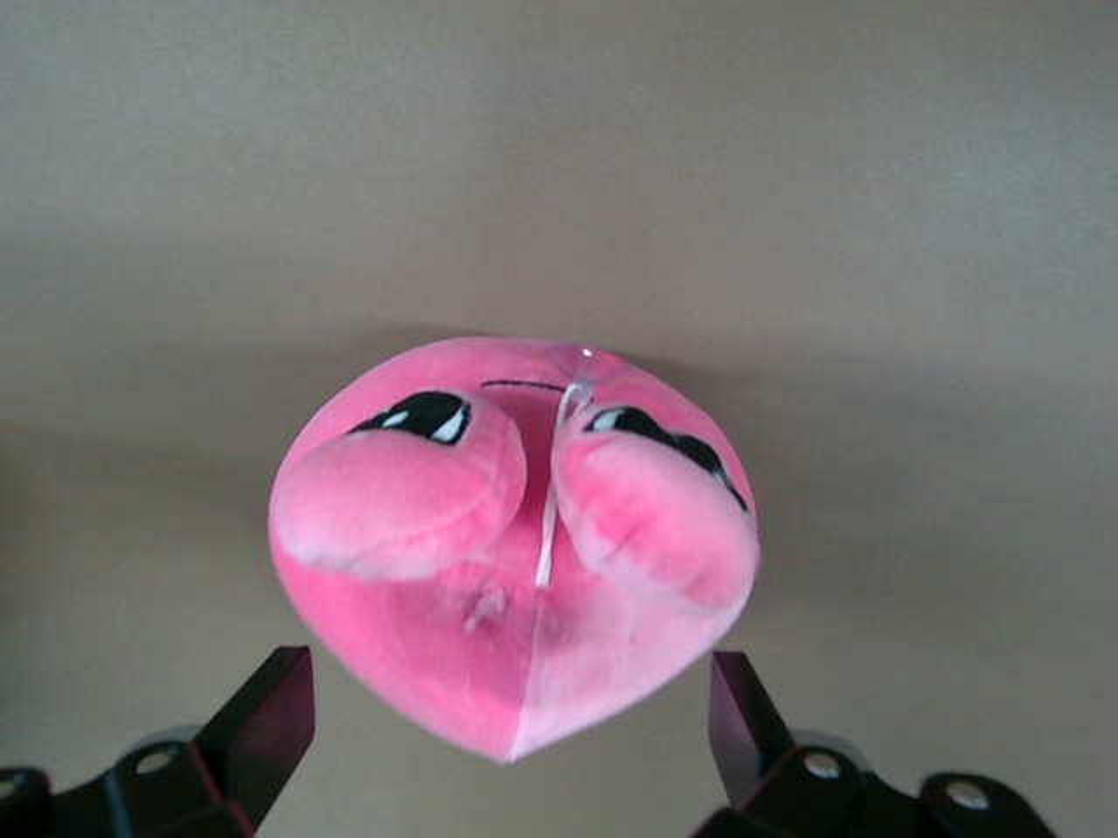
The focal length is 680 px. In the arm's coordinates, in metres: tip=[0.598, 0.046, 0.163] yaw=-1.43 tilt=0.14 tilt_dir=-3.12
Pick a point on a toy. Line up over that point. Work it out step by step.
Toy: pixel (577, 583)
Going straight down, the gripper lands at: (525, 607)
Gap right in the image ≈ 0.014 m
Gap up in the image ≈ 0.007 m
Image right, in the arm's axes = (cos(yaw), sin(yaw)) = (cos(-1.43), sin(-1.43)) = (0.140, -0.990)
Image up, in the arm's axes = (-sin(yaw), cos(yaw)) = (0.990, 0.140)
Move = gap right · image right + gap up · image up = 0.014 · (0.140, -0.990) + 0.007 · (0.990, 0.140) = (0.009, -0.013) m
Target = tip + move = (0.598, 0.046) + (0.009, -0.013) = (0.607, 0.033) m
Length of the move = √(0.009² + (-0.013)²) = 0.016 m
Lined up already (within 0.02 m)? 0.016 < 0.02, so yes
